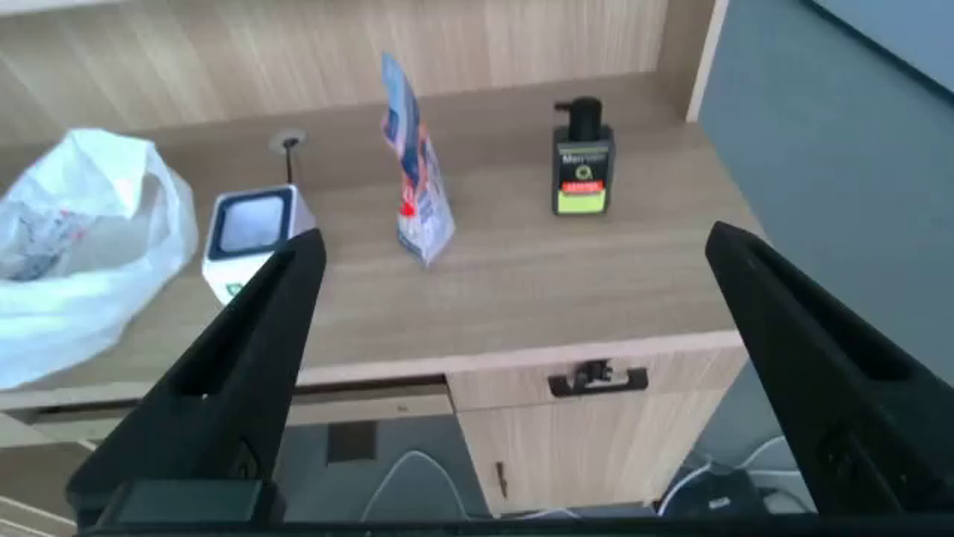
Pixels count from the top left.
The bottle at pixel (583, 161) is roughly 64 millimetres across.
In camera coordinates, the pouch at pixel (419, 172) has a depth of 469 millimetres.
